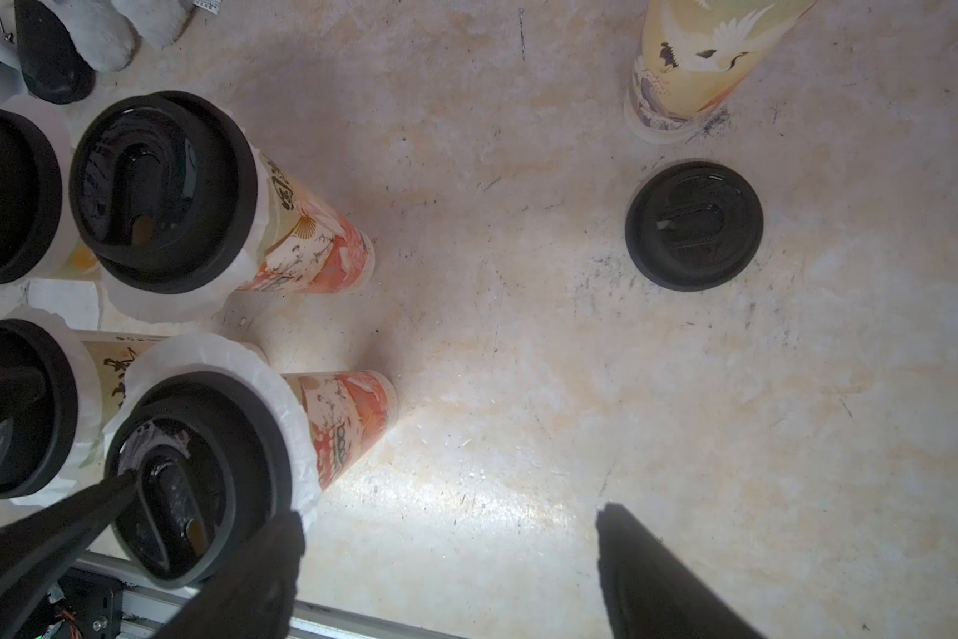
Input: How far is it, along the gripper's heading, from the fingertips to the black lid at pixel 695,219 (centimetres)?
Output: For the fingertips to be even with the black lid at pixel 695,219, the arm must advance 21.2 cm.
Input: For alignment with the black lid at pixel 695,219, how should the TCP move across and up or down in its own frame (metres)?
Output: In gripper coordinates, pointing the fingers straight at the black lid at pixel 695,219 calls for a shift of 0.178 m to the right and 0.033 m up.
